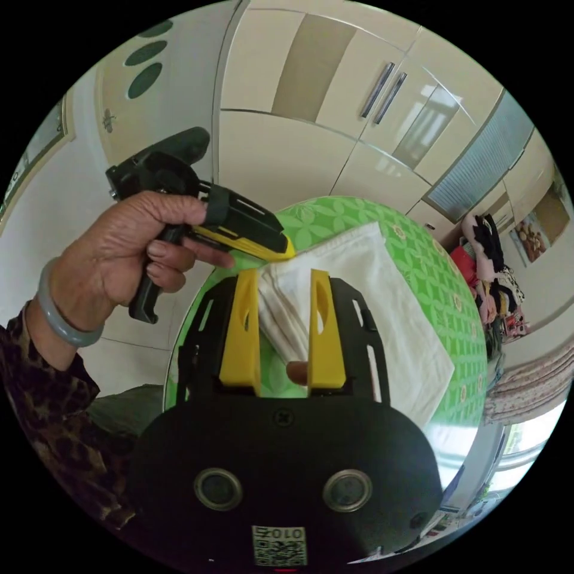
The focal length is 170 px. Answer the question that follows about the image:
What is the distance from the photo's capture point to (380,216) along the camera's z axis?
0.410m

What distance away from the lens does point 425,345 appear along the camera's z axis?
231 mm

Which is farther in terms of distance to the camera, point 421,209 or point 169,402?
point 421,209

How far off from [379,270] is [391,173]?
0.548m

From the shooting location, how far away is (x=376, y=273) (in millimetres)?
249

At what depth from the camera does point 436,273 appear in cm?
38.1

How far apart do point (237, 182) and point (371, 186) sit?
522 mm

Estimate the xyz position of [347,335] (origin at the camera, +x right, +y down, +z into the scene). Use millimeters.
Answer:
(29, 20, 75)

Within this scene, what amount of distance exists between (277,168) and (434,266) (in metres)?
0.617

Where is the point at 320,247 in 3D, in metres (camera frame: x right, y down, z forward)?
(0.048, -0.066, 0.235)

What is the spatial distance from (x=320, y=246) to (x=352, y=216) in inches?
8.16

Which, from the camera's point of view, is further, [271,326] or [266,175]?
[266,175]

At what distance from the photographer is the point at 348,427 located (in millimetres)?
41

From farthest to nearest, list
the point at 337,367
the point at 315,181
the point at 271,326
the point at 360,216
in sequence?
1. the point at 315,181
2. the point at 360,216
3. the point at 271,326
4. the point at 337,367

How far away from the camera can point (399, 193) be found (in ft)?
1.837

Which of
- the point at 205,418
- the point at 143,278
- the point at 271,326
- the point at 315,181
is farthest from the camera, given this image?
the point at 315,181

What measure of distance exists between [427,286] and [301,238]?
13.64 inches

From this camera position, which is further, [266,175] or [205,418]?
[266,175]

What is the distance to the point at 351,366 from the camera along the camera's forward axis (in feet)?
0.210

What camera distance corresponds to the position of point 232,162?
45.2 centimetres

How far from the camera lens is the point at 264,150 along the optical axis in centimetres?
42.7

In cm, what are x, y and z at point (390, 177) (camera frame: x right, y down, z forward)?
(41.6, -45.8, 49.9)

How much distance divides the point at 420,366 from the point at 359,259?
215 mm
